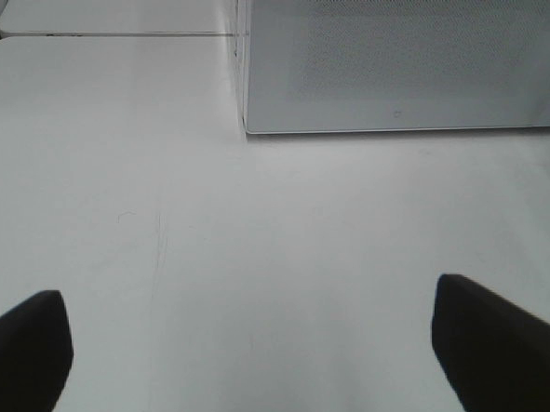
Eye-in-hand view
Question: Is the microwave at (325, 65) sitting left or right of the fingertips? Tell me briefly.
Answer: The microwave? right.

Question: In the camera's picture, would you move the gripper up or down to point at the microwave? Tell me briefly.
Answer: Looks like up.

